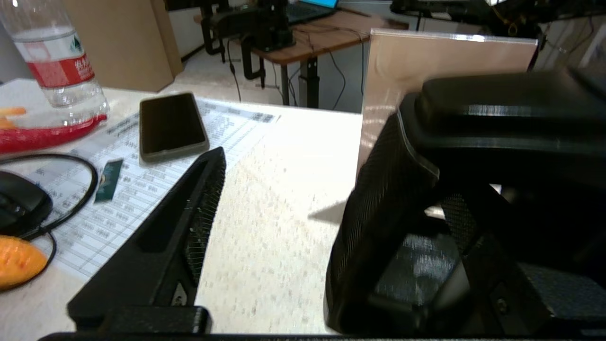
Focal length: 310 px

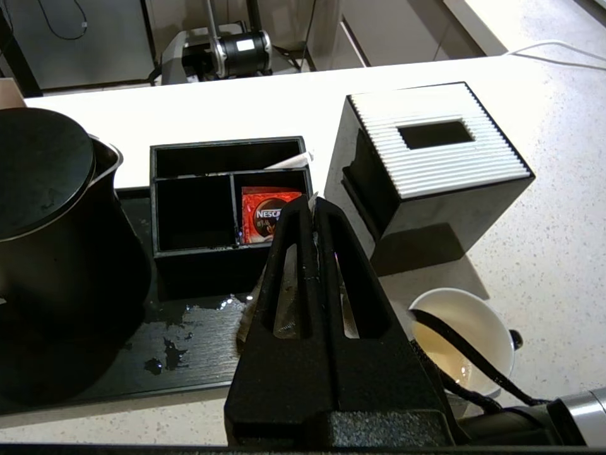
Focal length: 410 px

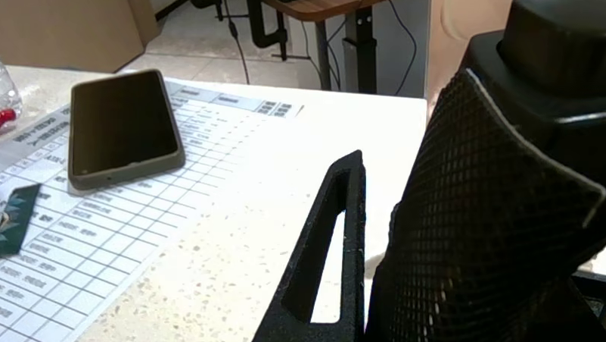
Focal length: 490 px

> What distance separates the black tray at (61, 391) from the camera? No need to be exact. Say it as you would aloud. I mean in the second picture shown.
thirty-six centimetres
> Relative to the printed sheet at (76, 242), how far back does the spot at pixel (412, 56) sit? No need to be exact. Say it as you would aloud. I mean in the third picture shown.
one hundred twelve centimetres
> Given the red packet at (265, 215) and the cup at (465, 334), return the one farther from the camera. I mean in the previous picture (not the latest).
the red packet
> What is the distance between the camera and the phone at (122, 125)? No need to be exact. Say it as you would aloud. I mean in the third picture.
forty-two centimetres
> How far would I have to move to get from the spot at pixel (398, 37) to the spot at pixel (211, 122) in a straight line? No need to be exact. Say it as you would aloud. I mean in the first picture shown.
twenty-nine centimetres
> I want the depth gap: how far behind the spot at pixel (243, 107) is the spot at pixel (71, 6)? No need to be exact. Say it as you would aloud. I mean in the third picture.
one hundred seventy-three centimetres
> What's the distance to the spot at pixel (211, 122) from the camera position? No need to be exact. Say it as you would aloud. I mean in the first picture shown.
forty-two centimetres
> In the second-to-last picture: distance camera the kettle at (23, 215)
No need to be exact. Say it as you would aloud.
twenty-five centimetres
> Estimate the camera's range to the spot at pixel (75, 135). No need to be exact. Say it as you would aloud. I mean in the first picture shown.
thirty-nine centimetres
